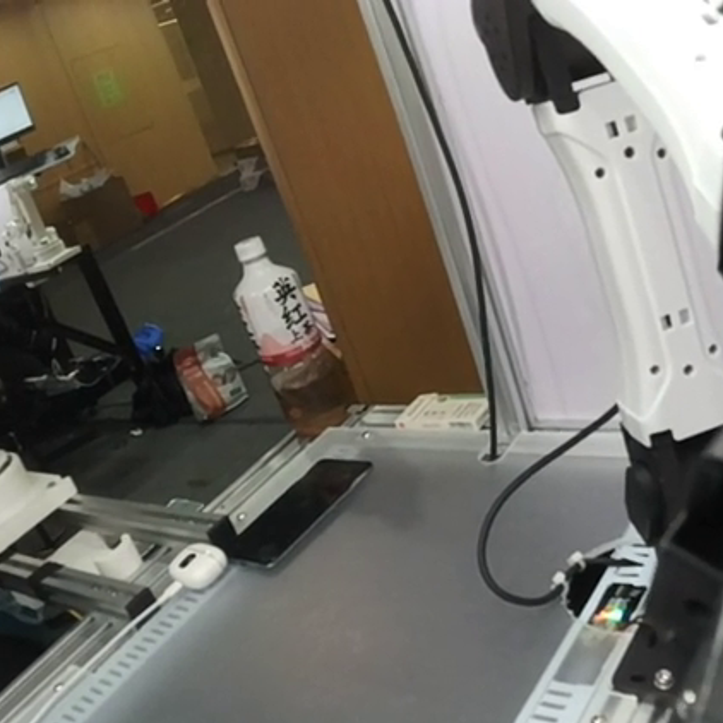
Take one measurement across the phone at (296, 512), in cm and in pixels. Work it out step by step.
Actual span: about 16.7 cm
Edge pixels: (228, 556), (370, 466)
Span in pixels = sqrt((370 - 228)^2 + (556 - 466)^2) = 168 px
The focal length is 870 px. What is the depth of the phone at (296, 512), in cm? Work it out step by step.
Distance from the camera = focal length * actual span / span in pixels = 870 * 16.7 / 168 = 86.5 cm
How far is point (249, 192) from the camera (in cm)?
637.6
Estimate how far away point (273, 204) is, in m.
5.823
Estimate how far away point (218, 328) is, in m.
3.915
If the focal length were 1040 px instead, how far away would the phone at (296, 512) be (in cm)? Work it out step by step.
Distance from the camera = focal length * actual span / span in pixels = 1040 * 16.7 / 168 = 103.4 cm
